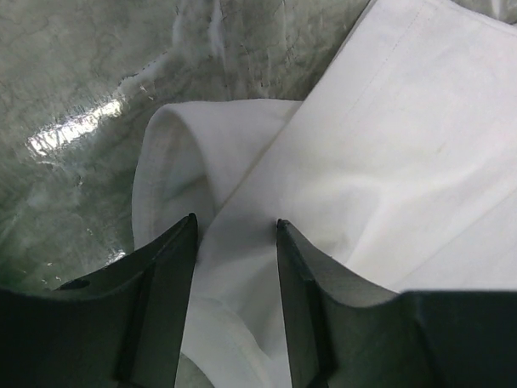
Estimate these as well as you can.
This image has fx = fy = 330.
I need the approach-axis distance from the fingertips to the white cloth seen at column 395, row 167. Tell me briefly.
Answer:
Estimated 4.0 cm.
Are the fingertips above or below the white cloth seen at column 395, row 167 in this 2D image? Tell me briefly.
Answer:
The fingertips appear below the white cloth seen at column 395, row 167 in the 2D image.
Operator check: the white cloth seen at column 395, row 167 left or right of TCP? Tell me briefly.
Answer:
I'd say right.
